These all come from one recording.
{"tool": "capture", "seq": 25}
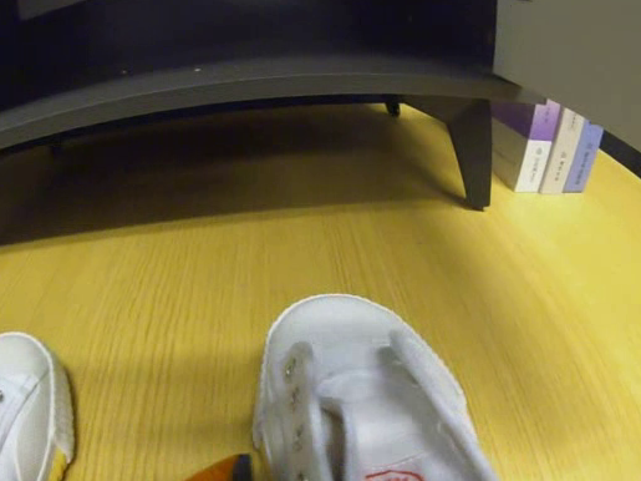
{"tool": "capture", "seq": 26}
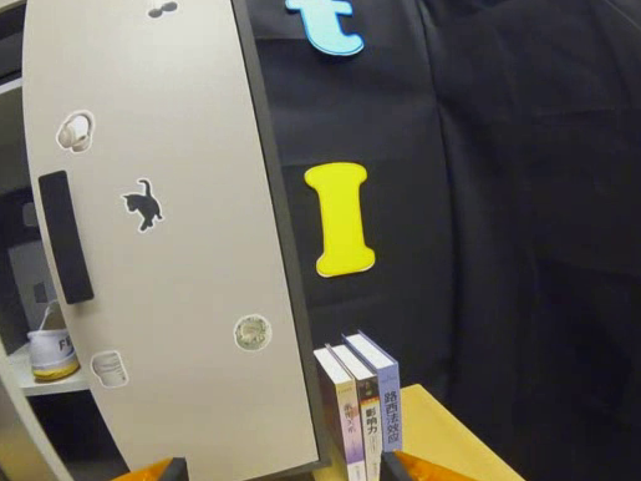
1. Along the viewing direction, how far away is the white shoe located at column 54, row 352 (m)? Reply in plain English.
Close to 0.403 metres.
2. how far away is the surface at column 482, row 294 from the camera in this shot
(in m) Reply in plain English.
Looks like 0.977 metres.
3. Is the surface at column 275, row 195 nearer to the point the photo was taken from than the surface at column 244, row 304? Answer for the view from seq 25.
No.
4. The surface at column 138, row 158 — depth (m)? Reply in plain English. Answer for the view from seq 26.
0.357 metres, roughly.
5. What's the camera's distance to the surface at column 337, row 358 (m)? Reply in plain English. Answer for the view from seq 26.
About 0.606 metres.
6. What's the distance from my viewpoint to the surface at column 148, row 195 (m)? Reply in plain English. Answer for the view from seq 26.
Close to 0.361 metres.
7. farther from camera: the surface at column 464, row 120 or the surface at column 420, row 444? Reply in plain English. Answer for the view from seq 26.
The farther one is the surface at column 464, row 120.
